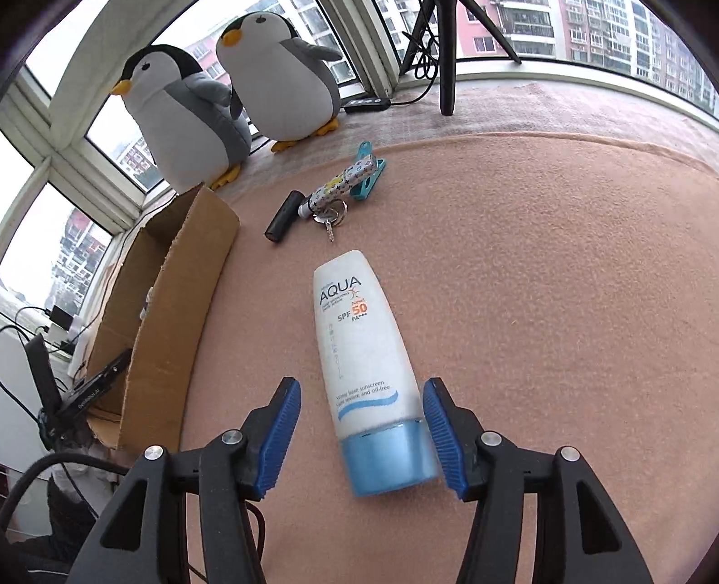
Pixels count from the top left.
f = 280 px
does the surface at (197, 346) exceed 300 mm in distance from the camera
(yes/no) no
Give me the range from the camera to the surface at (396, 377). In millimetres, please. 124
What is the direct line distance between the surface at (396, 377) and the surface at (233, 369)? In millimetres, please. 137
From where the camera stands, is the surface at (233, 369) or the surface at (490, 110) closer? surface at (233, 369)
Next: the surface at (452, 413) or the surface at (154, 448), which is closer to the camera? surface at (154, 448)
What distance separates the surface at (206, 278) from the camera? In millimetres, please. 233
